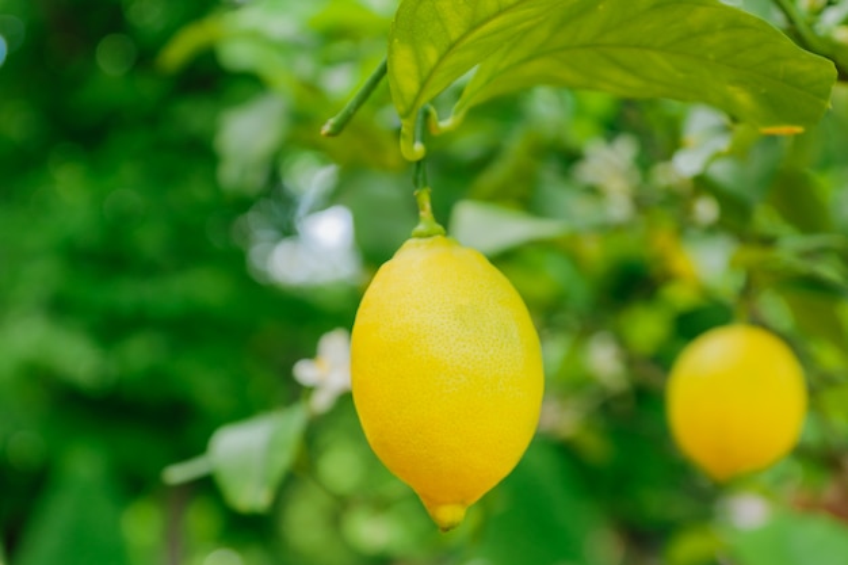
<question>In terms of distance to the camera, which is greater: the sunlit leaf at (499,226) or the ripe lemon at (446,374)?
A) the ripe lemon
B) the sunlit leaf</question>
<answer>B) the sunlit leaf</answer>
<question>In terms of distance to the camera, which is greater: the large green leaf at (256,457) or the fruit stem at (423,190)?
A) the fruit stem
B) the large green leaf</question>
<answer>B) the large green leaf</answer>
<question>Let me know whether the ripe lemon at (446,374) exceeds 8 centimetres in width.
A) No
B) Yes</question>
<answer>A) No</answer>
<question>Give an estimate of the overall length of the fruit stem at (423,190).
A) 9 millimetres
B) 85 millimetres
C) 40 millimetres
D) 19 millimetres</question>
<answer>C) 40 millimetres</answer>
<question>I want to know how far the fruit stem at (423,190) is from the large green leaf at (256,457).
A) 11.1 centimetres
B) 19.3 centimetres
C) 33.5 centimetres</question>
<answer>B) 19.3 centimetres</answer>
